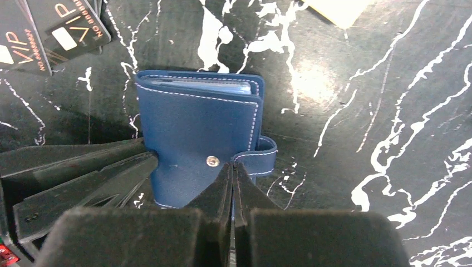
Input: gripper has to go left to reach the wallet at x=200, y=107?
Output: Yes
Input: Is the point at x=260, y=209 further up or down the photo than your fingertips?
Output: Down
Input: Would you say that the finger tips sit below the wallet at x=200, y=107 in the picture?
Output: Yes
